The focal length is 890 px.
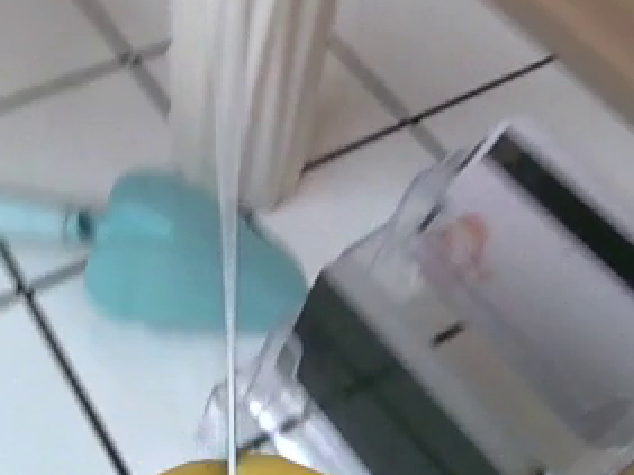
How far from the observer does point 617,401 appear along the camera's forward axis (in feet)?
0.855

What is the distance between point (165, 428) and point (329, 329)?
8.1 cm

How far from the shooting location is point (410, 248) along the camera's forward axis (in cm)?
29.6

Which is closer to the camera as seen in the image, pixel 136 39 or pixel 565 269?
pixel 565 269

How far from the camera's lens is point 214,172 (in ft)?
1.191

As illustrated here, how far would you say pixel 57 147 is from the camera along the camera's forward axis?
39.3 cm

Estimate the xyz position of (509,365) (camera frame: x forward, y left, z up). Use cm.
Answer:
(27.6, -5.7, -3.8)

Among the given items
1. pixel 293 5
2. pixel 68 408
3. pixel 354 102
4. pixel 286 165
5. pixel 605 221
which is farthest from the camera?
pixel 354 102

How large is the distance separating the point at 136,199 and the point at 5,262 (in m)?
0.061

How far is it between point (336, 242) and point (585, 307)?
0.142 m

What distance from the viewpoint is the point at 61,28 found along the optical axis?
438 millimetres

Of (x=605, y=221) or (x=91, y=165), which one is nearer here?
(x=605, y=221)

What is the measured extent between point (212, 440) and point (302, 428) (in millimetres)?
33

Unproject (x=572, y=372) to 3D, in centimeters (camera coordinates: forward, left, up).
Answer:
(26.8, -7.3, -3.8)

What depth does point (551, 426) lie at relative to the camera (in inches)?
10.47

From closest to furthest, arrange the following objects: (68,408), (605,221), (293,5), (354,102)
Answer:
(605,221) → (293,5) → (68,408) → (354,102)

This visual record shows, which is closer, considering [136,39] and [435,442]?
[435,442]

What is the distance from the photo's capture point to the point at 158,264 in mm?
336

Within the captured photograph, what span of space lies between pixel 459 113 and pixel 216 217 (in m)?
0.147

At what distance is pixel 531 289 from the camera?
0.894ft

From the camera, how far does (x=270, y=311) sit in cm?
35.2

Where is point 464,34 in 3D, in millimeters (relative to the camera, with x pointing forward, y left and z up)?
(479, -78, 108)

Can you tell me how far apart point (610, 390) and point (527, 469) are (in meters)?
0.033
